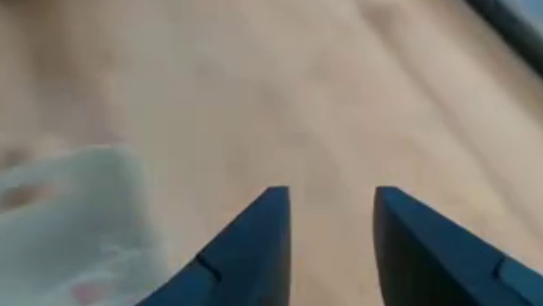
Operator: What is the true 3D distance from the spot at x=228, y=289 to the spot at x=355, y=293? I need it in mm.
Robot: approx. 284 mm
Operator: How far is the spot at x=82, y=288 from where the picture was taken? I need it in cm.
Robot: approx. 33.8 cm
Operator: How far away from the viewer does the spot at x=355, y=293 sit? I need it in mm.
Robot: approx. 337 mm
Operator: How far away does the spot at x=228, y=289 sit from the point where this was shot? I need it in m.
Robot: approx. 0.067 m
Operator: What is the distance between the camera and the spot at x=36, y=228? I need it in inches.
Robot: approx. 12.9 in
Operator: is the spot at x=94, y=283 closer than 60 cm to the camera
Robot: yes
